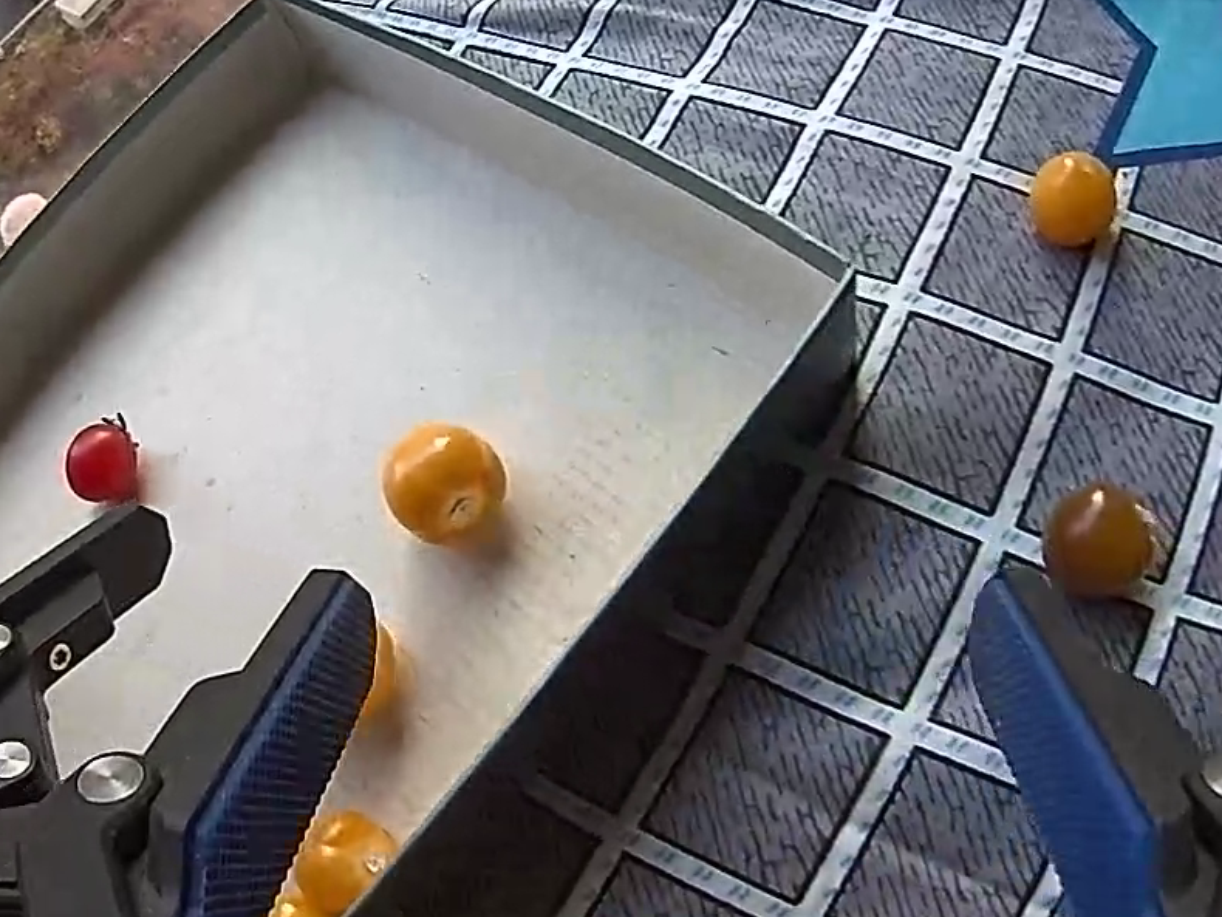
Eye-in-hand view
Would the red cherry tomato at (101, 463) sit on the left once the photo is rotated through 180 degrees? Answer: no
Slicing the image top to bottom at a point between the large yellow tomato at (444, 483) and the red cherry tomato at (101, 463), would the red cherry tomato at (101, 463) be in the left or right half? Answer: left
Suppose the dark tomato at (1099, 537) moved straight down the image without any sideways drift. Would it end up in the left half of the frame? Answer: no
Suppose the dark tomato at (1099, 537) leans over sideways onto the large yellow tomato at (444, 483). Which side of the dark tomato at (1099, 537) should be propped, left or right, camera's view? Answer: left
